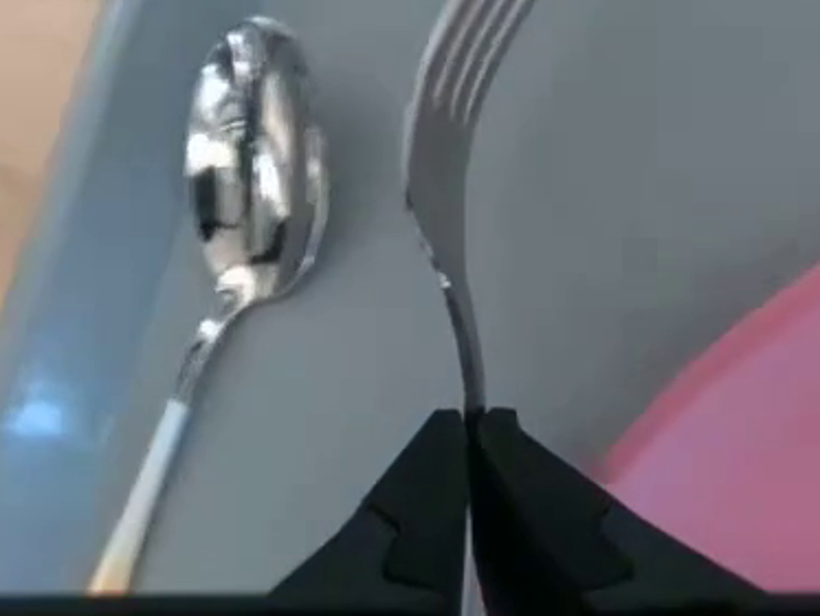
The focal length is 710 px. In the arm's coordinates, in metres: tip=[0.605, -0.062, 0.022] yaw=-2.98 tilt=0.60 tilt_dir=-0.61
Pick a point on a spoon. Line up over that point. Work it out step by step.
Spoon: pixel (258, 177)
Where the gripper would land: (519, 423)
Error right in the picture ~ -0.044 m
Error up in the picture ~ 0.046 m
Picture right, in the arm's axes = (cos(yaw), sin(yaw)) = (cos(-2.98), sin(-2.98)) = (-0.987, -0.161)
Picture up, in the arm's axes = (-sin(yaw), cos(yaw)) = (0.161, -0.987)
Move = error right * picture right + error up * picture up = -0.044 * (-0.987, -0.161) + 0.046 * (0.161, -0.987) = (0.051, -0.038) m
Goal = tip + move = (0.605, -0.062) + (0.051, -0.038) = (0.656, -0.100) m
Distance to move = sqrt(0.051**2 + (-0.038)**2) = 0.064 m
Lined up before moving (within 0.02 m)? 0.064 >= 0.02, so no
